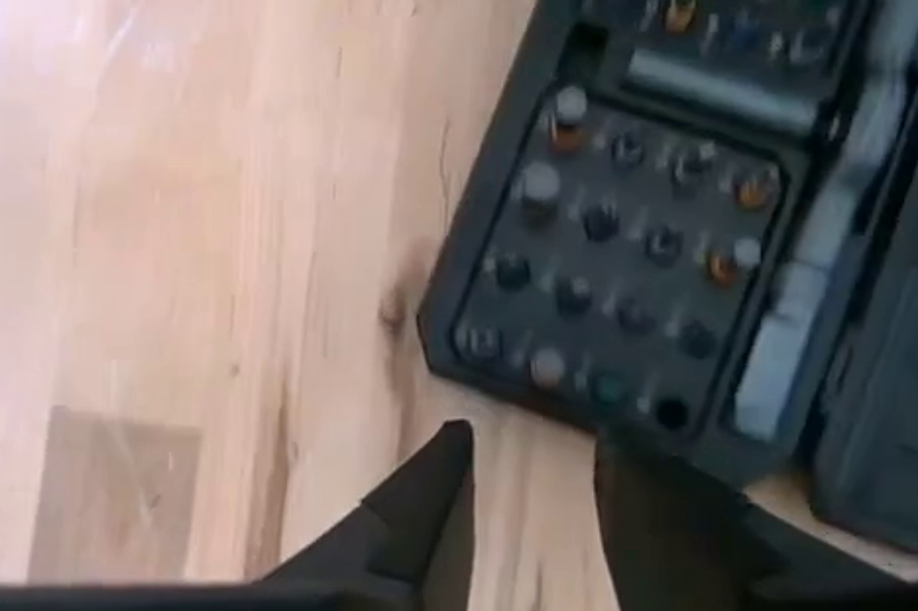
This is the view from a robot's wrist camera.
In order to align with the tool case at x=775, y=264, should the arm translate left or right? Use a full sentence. To center on the tool case at x=775, y=264, the arm must translate right.
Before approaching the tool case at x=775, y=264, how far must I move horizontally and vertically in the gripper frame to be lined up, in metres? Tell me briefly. Shift 0.058 metres right and 0.024 metres up.
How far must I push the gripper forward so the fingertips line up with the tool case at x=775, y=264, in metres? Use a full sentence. Projected onto the approach axis, the distance from the fingertips to the tool case at x=775, y=264 comes to 0.049 metres.
